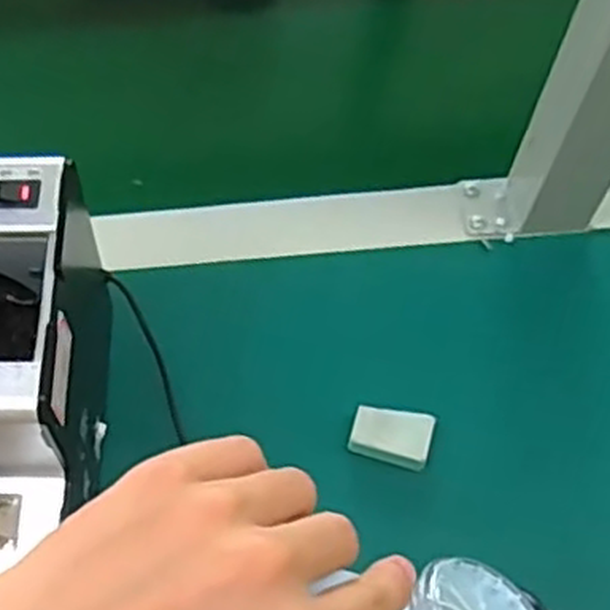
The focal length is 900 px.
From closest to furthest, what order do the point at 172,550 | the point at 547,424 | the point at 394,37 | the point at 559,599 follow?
the point at 172,550 < the point at 559,599 < the point at 547,424 < the point at 394,37

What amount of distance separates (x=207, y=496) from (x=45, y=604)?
5.5 centimetres

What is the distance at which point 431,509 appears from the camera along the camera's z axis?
0.480 metres

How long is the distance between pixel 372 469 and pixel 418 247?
147mm

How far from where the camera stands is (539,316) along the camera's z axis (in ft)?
1.762

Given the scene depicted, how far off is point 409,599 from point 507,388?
0.754 ft

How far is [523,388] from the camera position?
520mm

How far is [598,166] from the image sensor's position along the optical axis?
0.512m

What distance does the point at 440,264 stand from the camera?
55.3 centimetres

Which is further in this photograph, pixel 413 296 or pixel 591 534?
pixel 413 296

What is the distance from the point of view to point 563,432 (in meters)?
0.506

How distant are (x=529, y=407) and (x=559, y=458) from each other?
1.26 inches

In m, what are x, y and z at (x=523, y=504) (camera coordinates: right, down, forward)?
(0.112, 0.105, 0.485)

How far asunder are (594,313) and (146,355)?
25.5 centimetres

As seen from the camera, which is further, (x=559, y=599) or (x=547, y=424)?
(x=547, y=424)

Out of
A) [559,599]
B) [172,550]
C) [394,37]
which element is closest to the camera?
[172,550]

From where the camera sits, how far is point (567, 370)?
1.711 ft

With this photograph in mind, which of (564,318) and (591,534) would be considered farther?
(564,318)

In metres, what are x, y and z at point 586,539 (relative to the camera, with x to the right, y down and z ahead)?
(0.141, 0.120, 0.475)

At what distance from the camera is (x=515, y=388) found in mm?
520

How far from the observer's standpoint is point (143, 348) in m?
0.486

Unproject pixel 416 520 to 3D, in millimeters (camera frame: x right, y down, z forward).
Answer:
(57, 113, 476)

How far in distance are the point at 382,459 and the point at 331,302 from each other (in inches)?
4.31
